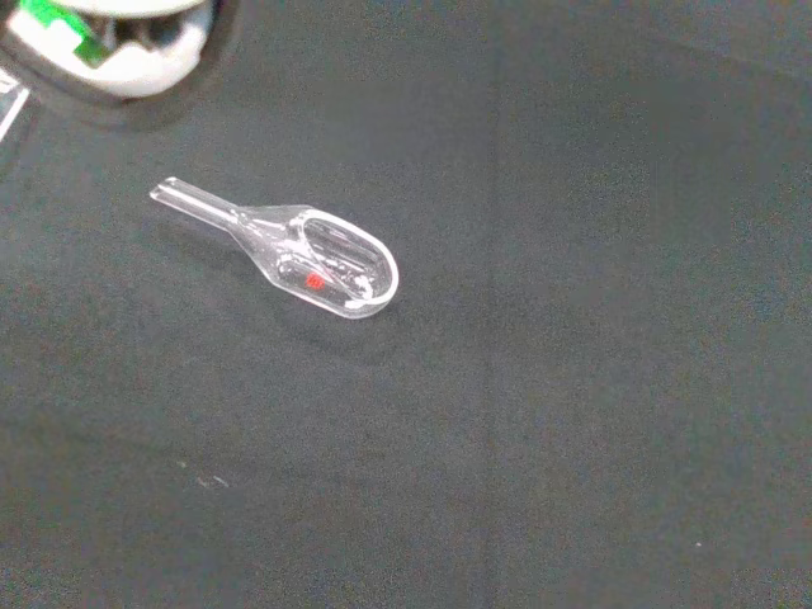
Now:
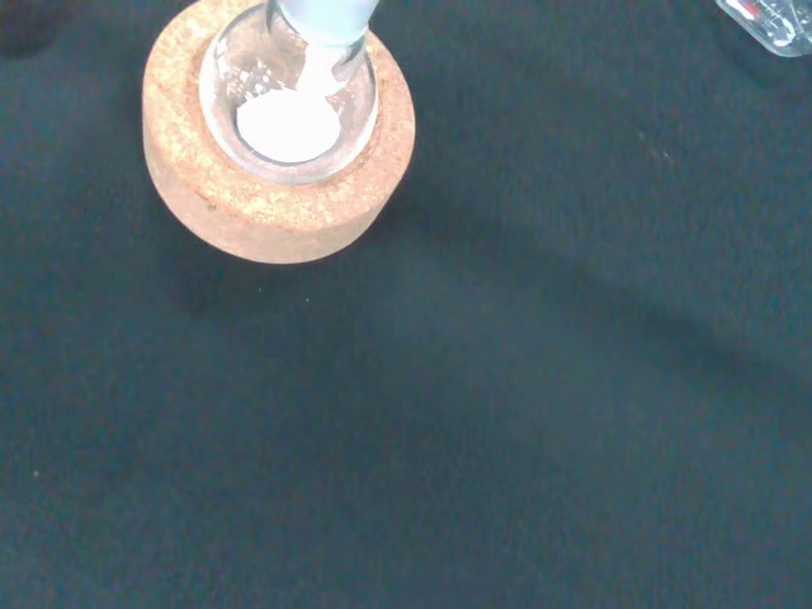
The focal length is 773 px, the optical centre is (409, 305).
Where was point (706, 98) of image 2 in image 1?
[266, 393]
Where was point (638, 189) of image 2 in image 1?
[181, 532]
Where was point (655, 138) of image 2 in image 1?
[202, 462]
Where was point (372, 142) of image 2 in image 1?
out of view
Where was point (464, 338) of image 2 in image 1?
out of view
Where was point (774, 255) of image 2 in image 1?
[369, 553]
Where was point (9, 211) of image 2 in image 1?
out of view
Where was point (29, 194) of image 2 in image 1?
out of view
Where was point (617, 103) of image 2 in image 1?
[149, 435]
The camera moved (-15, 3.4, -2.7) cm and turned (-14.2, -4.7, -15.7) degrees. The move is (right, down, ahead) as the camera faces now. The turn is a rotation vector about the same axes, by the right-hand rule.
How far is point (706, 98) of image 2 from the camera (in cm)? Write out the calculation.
Same point in image 1: (266, 393)
Lens distortion: small
With the camera's turn undone = (266, 393) rotated by (14.2, 4.7, 15.7) degrees = (337, 169)
Shift in x = 337 - 706 = -369 px
Pixels from centre = 337 - 409 = -72 px
Depth = (focal length * move right - pixels from centre * move ahead) / shift = (773 * (-15) - (-72) * (-2.7)) / (-369) = (-11595 - 194.4) / (-369) = -11789.4 / (-369) = 31.9 cm
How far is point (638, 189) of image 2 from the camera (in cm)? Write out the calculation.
Same point in image 1: (181, 532)
Lens distortion: small
With the camera's turn undone = (181, 532) rotated by (14.2, 4.7, 15.7) degrees = (229, 277)
Shift in x = 229 - 638 = -409 px
Pixels from centre = 229 - 409 = -180 px
Depth = (focal length * move right - pixels from centre * move ahead) / shift = (773 * (-15) - (-180) * (-2.7)) / (-409) = (-11595 - 486) / (-409) = -12081 / (-409) = 29.5 cm
